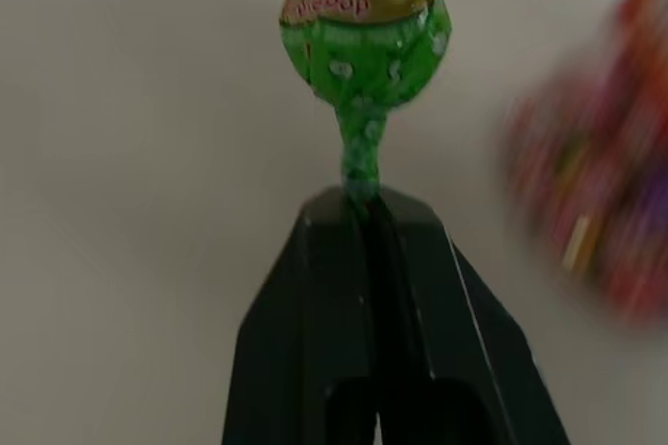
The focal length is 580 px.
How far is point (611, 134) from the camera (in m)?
0.224
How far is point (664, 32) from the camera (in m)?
0.198
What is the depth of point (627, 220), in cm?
22.8
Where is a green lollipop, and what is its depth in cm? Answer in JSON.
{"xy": [361, 35], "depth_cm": 9.5}
